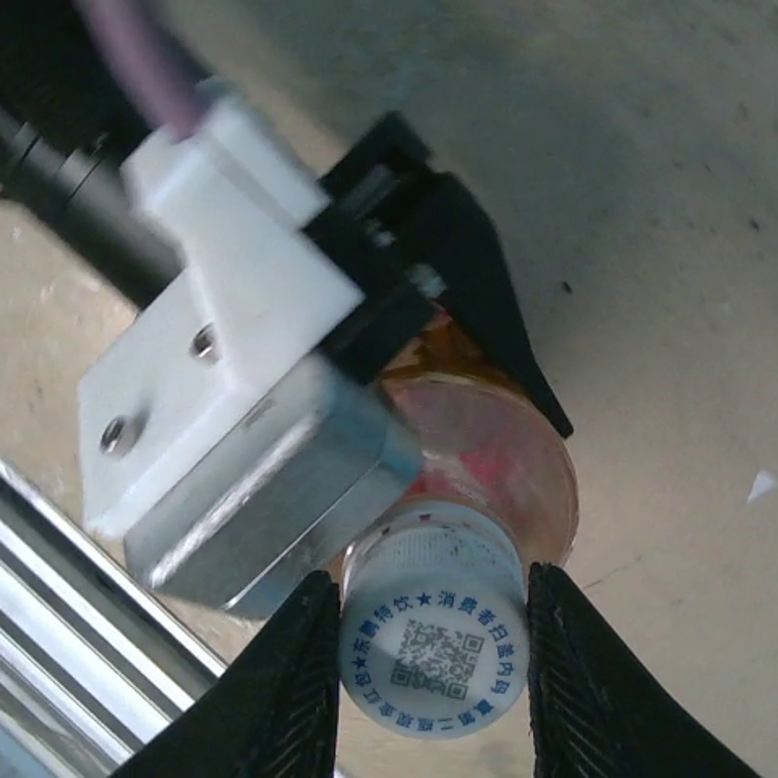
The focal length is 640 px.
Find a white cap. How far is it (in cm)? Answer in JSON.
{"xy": [435, 647], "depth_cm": 9.0}
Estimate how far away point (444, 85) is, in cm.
26.1
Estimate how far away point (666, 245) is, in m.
0.258
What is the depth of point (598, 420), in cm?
27.1
